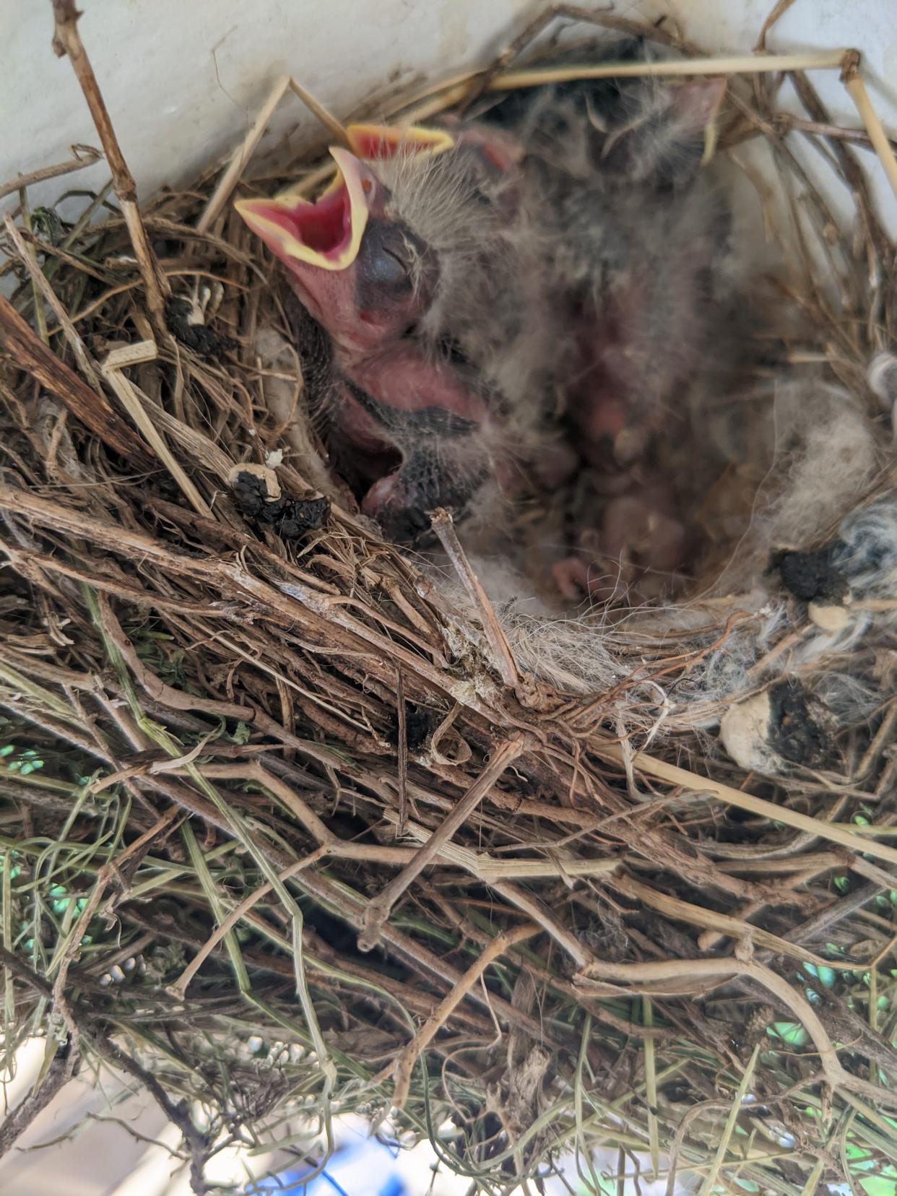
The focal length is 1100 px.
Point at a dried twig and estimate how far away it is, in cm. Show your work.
Location: (435, 842)
Edge pixels: (359, 945), (521, 737)
Apparent size = sqrt((521 - 359)^2 + (945 - 737)^2) = 264 px
True size ≈ 2.6 cm
Distance from the camera = focal length * true size / apparent size = 1100 * 2.6 / 264 = 10.8 cm
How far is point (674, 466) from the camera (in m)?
0.15
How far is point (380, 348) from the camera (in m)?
0.14
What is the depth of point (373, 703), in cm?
11.8
